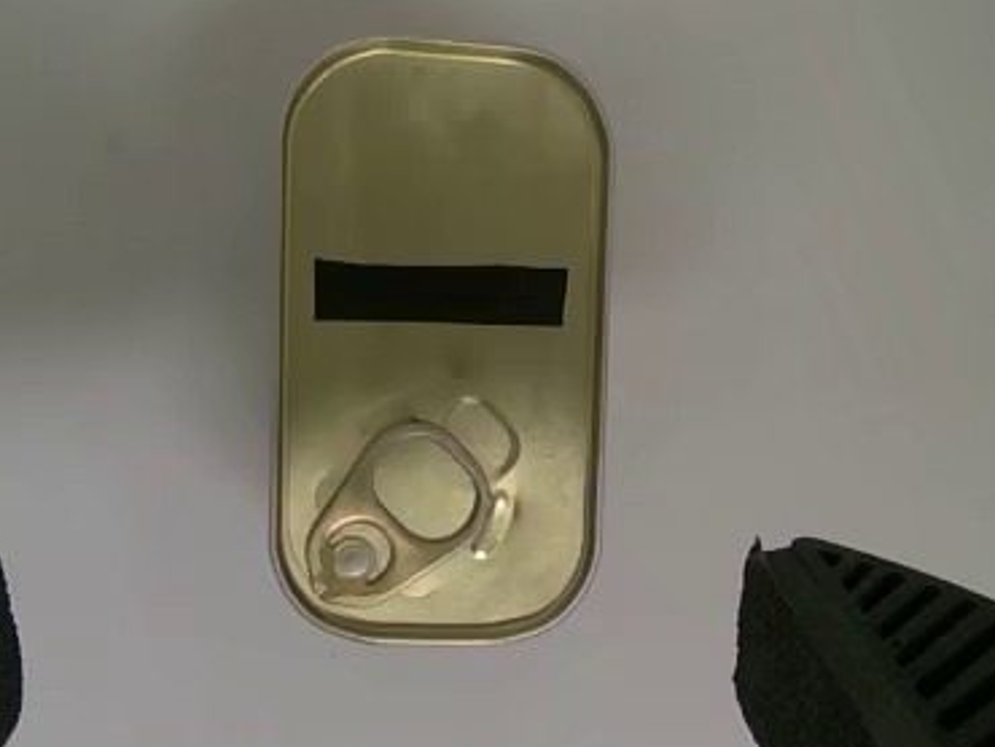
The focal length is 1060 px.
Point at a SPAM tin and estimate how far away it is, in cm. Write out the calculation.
Position in the image: (442, 374)
Opposite edges: (432, 640), (449, 43)
Span in the image = sqrt((449 - 432)**2 + (640 - 43)**2) = 597 px
Physical span ~ 10.0 cm
Distance = focal length * physical span / span in the image = 1060 * 10.0 / 597 = 17.8 cm
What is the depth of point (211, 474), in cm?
22.0
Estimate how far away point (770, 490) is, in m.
0.237
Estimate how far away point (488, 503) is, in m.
0.182
